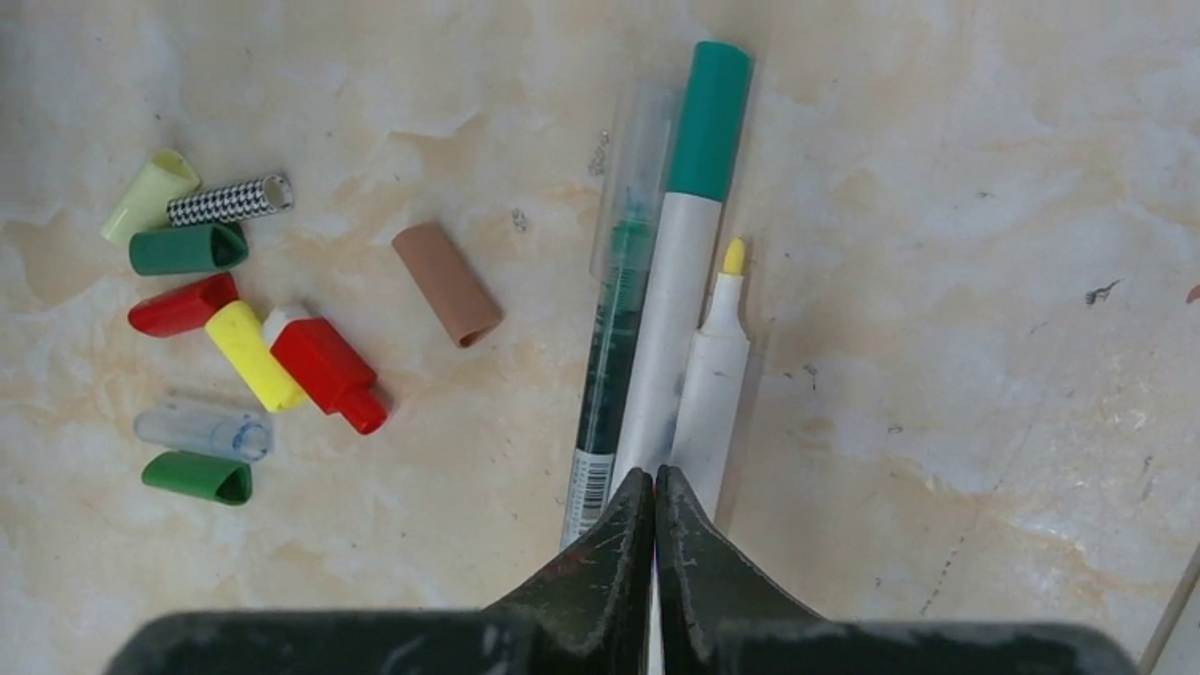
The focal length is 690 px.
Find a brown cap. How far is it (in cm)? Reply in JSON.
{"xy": [465, 309], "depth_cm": 16.5}
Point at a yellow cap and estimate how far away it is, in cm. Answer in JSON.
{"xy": [231, 327], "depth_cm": 18.3}
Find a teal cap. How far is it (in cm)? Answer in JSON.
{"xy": [718, 72], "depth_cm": 13.8}
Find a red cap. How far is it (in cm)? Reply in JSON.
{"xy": [171, 314], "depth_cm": 19.1}
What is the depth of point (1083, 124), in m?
0.129
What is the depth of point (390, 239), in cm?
17.7
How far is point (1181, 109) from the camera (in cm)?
12.4
